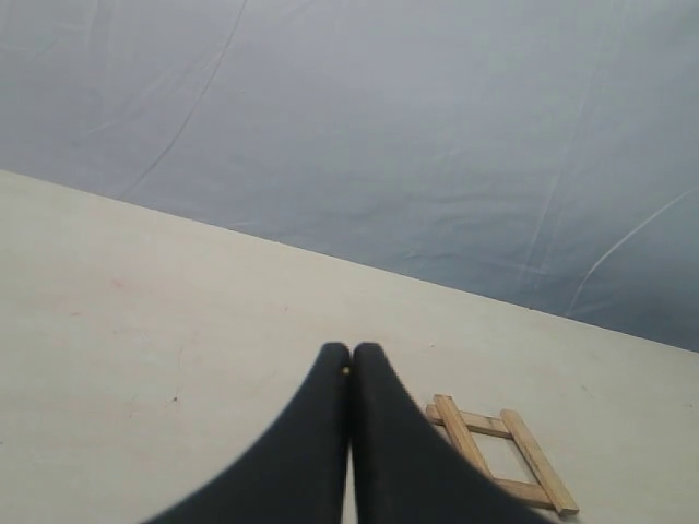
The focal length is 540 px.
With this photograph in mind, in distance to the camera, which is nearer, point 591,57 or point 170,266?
point 170,266

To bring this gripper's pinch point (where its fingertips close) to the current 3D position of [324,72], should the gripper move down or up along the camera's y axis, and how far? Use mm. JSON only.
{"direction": "up", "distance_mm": 278}

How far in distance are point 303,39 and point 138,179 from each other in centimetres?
31.5

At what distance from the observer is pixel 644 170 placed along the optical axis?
3.265 ft

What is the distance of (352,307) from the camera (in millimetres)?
639

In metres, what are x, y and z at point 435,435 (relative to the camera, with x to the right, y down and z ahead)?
(0.013, 0.030, 0.081)

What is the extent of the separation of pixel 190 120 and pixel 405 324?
0.426 m

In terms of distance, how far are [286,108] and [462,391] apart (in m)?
0.480

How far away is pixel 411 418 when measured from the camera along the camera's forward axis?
0.085 meters

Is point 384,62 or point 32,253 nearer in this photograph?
point 32,253

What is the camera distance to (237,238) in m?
0.693

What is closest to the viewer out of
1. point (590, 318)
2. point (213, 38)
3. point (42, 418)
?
point (42, 418)

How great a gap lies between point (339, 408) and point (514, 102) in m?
0.887

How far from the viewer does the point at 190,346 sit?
0.462 m

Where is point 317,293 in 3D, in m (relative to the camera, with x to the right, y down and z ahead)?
(-0.036, 0.066, 0.640)

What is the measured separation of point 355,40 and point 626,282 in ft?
2.380

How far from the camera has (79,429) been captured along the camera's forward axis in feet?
1.140

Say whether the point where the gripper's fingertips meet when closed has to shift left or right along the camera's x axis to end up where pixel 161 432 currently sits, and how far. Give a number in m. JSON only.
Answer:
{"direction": "left", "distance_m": 0.129}

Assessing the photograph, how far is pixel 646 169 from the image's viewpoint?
3.263ft

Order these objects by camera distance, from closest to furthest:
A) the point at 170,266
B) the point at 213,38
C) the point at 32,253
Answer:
the point at 32,253 < the point at 170,266 < the point at 213,38

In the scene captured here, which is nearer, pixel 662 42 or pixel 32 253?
pixel 32 253

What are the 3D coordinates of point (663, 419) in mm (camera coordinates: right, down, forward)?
(395, 228, 680)

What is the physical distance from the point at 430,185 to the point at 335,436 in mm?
862

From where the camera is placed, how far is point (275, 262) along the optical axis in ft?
2.195

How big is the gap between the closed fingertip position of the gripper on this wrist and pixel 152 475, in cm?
27.7

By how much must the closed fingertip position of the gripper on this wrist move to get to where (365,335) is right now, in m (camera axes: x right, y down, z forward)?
(0.018, 0.076, 0.471)

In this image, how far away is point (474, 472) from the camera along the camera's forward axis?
0.070 meters
